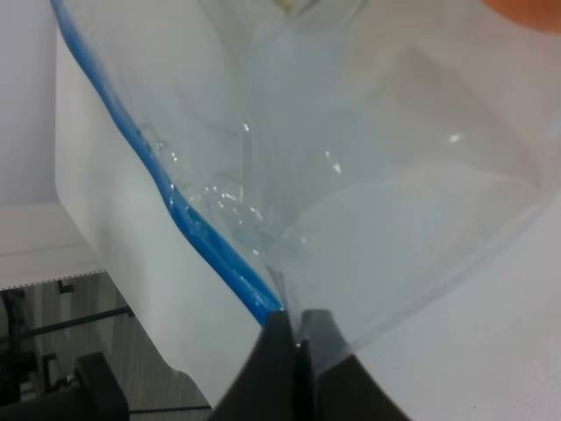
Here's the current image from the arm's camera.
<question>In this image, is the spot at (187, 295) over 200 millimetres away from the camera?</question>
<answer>yes</answer>
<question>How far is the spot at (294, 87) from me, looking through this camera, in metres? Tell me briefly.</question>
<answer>The distance between the lens and the spot at (294, 87) is 0.313 metres.</answer>
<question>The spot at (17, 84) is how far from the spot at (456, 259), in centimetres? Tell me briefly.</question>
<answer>distance from the spot at (456, 259) to the spot at (17, 84) is roughly 58.2 centimetres</answer>
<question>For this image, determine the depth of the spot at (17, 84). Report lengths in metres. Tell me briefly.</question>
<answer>The estimated depth of the spot at (17, 84) from the camera is 0.634 metres.</answer>
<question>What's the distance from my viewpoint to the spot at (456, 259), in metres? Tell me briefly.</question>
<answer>From where the picture was taken, the spot at (456, 259) is about 0.238 metres away.</answer>
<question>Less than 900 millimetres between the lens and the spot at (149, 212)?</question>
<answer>yes</answer>
